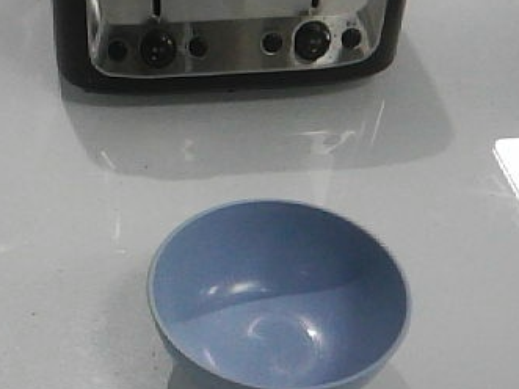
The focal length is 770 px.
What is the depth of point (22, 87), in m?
0.625
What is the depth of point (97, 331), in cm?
45.1
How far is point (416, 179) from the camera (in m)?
0.539
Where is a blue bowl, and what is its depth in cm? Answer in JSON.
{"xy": [279, 305], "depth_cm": 45.2}
